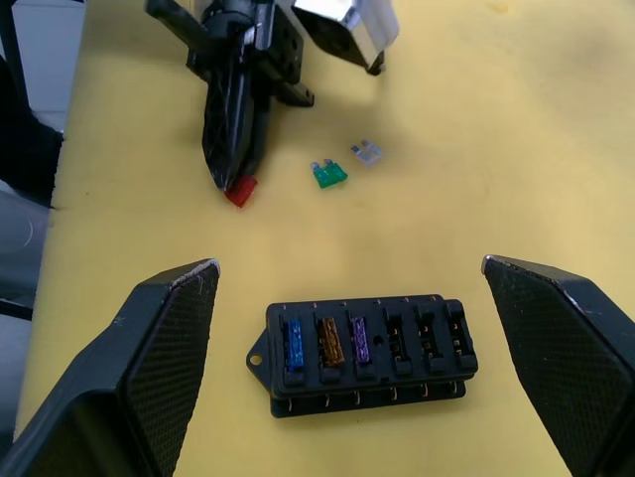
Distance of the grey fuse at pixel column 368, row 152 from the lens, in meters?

0.257 meters

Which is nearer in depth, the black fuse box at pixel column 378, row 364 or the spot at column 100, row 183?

The black fuse box at pixel column 378, row 364

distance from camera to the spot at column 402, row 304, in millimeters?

182 millimeters

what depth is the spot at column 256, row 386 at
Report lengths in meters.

0.180 meters

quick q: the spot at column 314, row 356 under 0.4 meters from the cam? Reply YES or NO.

YES

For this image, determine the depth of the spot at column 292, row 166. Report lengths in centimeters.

23.9 centimeters

